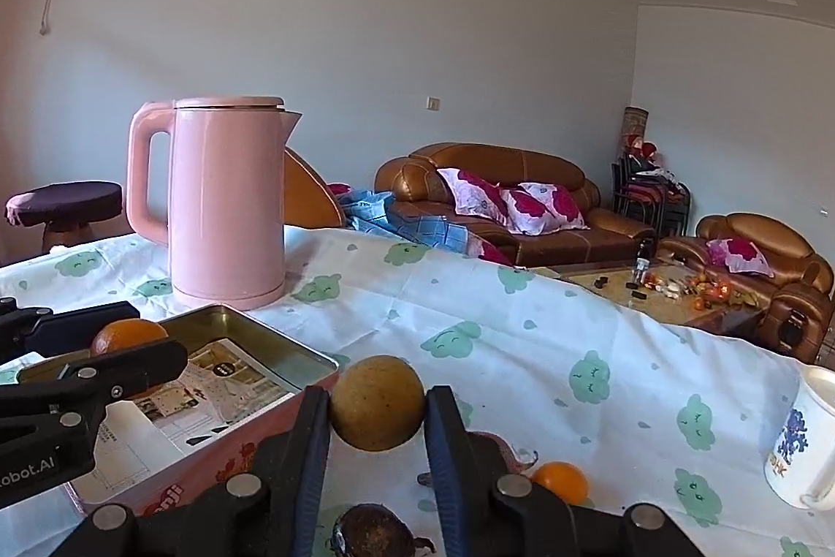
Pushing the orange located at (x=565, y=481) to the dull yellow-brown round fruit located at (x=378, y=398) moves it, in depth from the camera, closer
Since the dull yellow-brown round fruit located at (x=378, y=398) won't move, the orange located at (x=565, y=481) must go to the left in the image to meet it.
